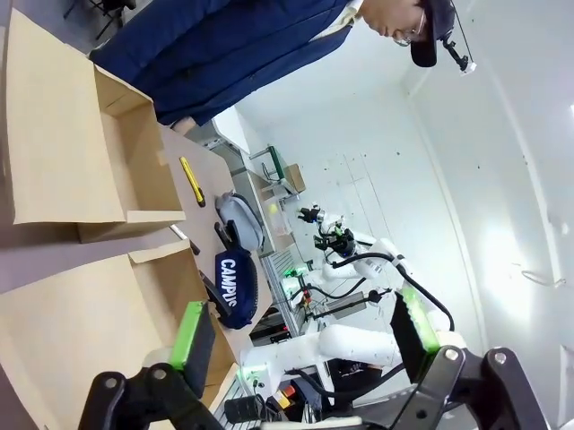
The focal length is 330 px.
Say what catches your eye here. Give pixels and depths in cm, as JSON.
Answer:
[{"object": "navy pouch", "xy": [235, 289], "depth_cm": 77.1}]

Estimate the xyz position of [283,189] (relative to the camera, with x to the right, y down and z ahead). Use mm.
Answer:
(-24, -240, 2573)

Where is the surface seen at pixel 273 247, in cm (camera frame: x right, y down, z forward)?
(-8.7, 17.6, 204.7)

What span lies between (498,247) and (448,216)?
30.22 inches

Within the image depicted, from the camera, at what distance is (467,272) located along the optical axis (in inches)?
119.64

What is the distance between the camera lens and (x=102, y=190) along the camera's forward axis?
33.3 cm

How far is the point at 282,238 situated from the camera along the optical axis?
2.343 m

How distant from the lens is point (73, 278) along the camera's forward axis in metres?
0.259

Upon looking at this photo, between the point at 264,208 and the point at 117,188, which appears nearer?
the point at 117,188

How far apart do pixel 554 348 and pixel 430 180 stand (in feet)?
6.826

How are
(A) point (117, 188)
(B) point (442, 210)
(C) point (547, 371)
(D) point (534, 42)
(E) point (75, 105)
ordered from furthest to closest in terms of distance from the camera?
(B) point (442, 210) → (C) point (547, 371) → (D) point (534, 42) → (A) point (117, 188) → (E) point (75, 105)

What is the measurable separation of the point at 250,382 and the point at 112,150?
837 mm

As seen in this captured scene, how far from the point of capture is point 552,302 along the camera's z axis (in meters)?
1.749

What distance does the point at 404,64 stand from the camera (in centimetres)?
291.8

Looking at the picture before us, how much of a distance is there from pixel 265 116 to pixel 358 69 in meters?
1.074

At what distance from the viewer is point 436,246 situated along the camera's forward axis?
122.95 inches

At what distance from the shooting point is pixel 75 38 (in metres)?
1.433
